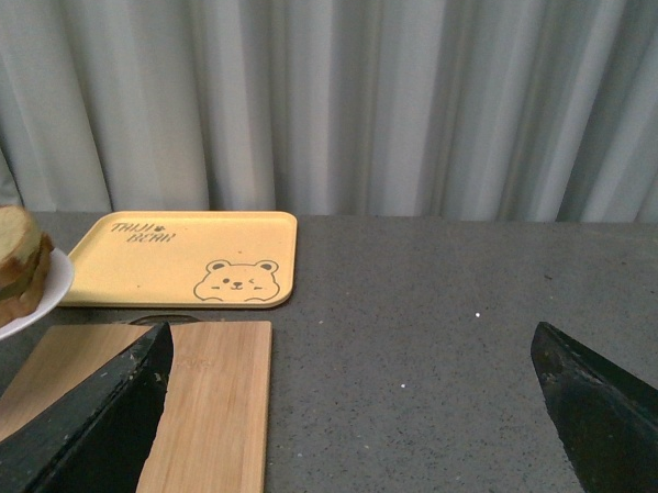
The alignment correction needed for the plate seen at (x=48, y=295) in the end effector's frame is 232 millimeters left and 164 millimeters down.
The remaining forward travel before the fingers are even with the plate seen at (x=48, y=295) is 222 millimeters.
